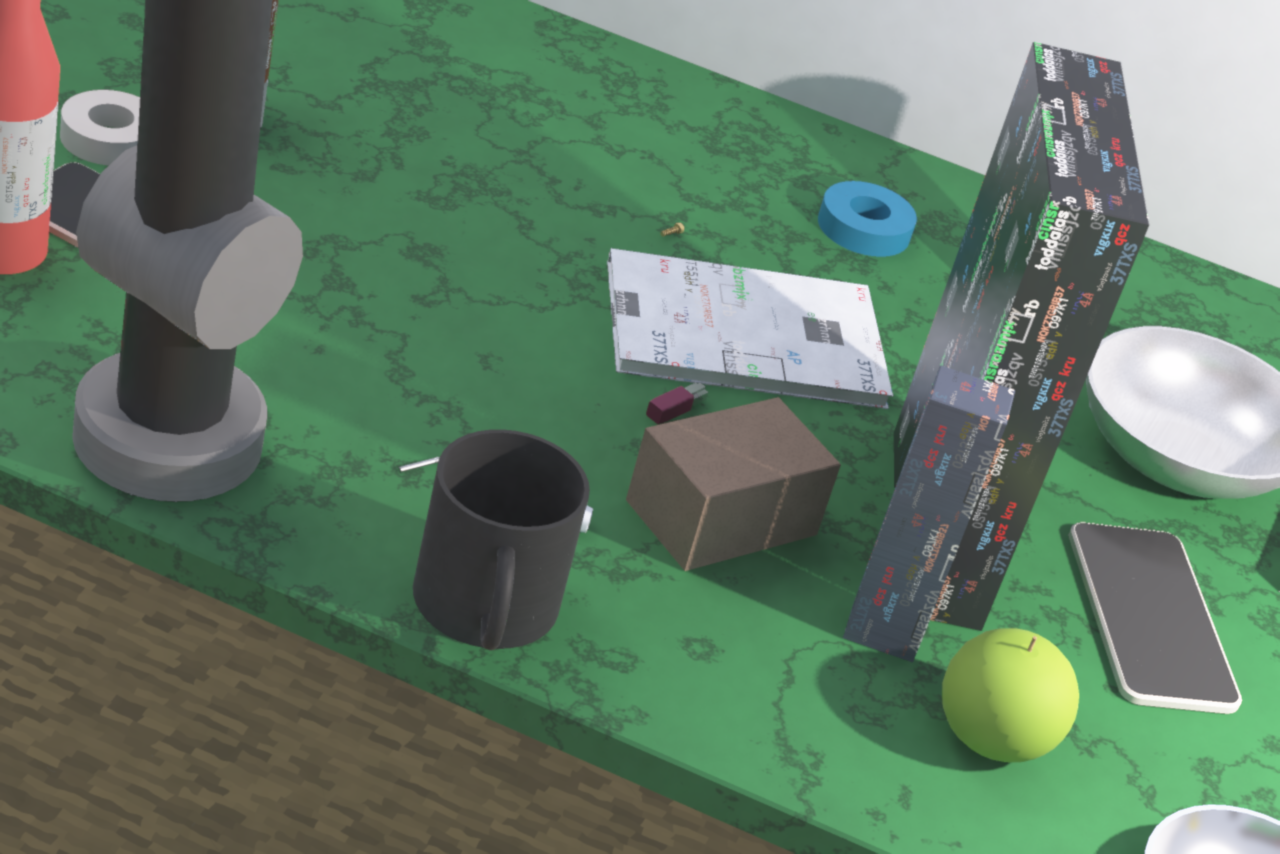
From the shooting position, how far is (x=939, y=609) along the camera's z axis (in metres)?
1.43

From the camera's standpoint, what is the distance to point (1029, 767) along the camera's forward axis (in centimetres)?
135.1

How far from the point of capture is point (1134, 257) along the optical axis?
1.27m

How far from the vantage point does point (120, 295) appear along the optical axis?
59.67 inches

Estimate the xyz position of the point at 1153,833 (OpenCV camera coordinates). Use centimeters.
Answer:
(28.2, 22.3, 129.1)

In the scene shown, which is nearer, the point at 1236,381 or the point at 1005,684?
the point at 1005,684

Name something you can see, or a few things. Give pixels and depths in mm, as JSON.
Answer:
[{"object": "box", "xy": [929, 512], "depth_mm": 1335}]

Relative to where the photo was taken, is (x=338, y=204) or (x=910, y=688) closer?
(x=910, y=688)

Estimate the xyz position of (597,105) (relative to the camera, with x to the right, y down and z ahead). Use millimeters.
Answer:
(-33, -251, 1833)

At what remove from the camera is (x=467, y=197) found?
169.2 centimetres

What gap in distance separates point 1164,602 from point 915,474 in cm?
25.2

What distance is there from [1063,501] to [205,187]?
620 mm

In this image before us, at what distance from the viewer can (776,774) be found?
1.30 meters

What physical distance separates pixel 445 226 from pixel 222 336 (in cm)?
37.0

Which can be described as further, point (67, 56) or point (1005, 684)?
point (67, 56)

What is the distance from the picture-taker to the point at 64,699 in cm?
222.7

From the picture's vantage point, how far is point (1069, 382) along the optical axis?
4.326 feet

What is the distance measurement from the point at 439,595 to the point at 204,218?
0.25 m
